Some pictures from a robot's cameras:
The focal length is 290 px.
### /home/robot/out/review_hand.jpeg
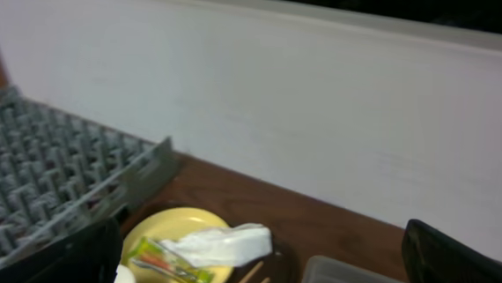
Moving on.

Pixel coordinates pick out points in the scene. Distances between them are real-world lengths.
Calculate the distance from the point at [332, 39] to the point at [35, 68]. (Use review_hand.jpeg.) They're about 813 millimetres apart.
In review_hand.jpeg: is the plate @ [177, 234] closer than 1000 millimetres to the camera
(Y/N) Y
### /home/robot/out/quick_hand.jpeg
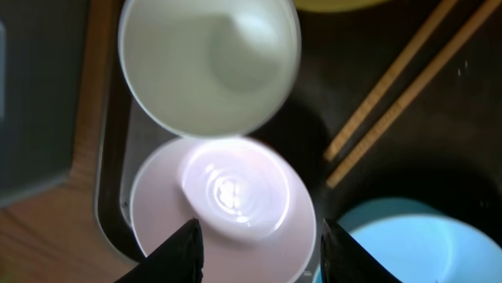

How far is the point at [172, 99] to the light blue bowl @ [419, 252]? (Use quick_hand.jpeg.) That's roughly 207 millimetres.
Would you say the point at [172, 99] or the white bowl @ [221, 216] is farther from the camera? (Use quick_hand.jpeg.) the white bowl @ [221, 216]
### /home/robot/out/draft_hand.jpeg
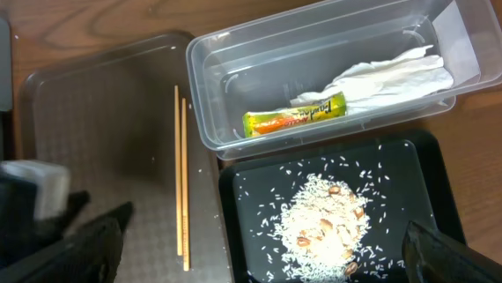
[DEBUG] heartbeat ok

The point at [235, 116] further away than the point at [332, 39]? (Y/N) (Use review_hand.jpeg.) Y
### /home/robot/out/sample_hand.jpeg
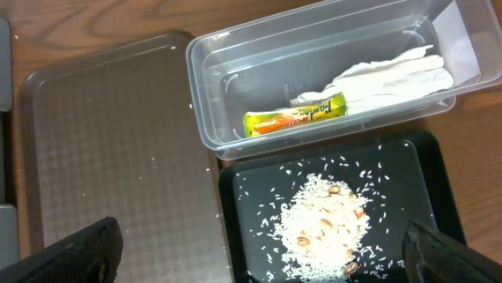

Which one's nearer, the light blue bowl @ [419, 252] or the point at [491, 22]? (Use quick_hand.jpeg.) That would be the point at [491, 22].
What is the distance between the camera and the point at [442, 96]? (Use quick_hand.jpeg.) 182 millimetres, roughly.
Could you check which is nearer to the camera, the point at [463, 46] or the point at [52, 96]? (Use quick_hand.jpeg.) The point at [463, 46] is the nearer one.
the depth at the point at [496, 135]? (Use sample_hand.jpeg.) Somewhere near 352 millimetres.
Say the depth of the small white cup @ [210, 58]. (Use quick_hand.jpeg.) Looks like 195 millimetres.
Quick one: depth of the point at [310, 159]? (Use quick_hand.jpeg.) The point at [310, 159] sits about 207 millimetres away.
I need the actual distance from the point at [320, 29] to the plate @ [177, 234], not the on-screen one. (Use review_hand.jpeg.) Approximately 434 millimetres.
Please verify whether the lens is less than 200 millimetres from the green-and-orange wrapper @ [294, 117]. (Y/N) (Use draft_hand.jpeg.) N
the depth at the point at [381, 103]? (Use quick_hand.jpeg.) I'd say 188 millimetres.
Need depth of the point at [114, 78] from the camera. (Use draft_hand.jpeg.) Around 446 millimetres.
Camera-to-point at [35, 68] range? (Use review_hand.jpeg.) I'd say 806 millimetres.
